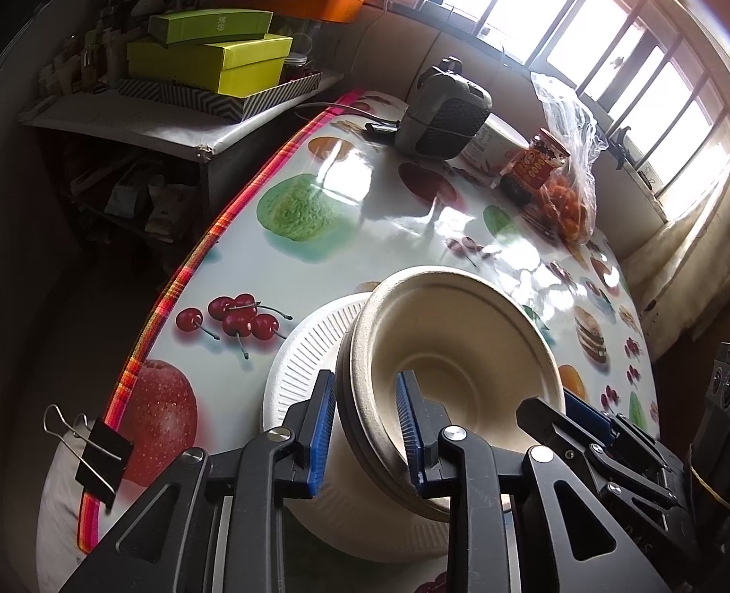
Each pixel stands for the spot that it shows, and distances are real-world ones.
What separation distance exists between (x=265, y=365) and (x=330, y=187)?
0.612 feet

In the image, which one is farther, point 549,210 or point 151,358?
point 549,210

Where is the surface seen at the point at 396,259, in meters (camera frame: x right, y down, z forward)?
(0.027, -0.033, 0.252)

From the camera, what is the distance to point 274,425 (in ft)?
0.418

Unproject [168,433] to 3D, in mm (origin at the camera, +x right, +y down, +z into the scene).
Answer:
(-114, 78, 127)

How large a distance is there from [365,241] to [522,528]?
23.2 cm

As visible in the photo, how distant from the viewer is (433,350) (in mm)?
173

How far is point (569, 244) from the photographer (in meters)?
0.450

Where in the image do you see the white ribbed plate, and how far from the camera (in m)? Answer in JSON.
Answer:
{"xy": [304, 361], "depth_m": 0.156}

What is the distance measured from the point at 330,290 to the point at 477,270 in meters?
0.162

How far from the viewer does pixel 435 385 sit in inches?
6.63

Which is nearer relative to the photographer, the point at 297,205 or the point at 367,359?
the point at 367,359

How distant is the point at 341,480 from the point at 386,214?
23.5cm

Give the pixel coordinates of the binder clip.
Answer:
(98, 453)

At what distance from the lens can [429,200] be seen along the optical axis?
32.3 cm

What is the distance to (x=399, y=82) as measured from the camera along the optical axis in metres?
0.546

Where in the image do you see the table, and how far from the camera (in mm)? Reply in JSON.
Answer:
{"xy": [365, 214], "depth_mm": 269}

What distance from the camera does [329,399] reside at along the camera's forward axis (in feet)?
0.332

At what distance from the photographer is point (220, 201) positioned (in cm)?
38.6

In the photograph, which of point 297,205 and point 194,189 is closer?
point 297,205
